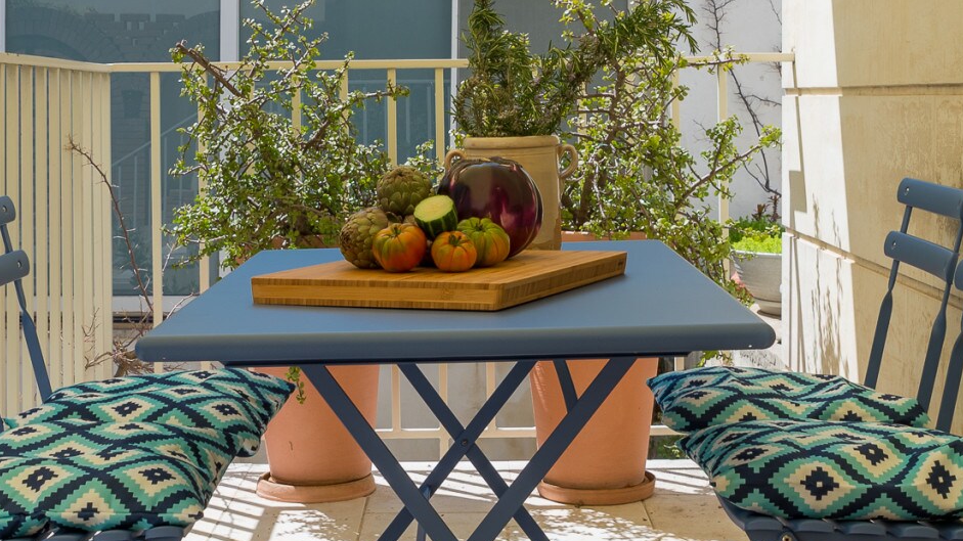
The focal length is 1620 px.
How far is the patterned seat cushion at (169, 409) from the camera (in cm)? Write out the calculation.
Edges: (51, 392), (273, 416)
Real span: about 35.7 cm
Apparent span = sqrt((273 - 51)^2 + (416 - 392)^2) = 223 px
Distance = focal length * real span / apparent span = 1620 * 35.7 / 223 = 259.3 cm
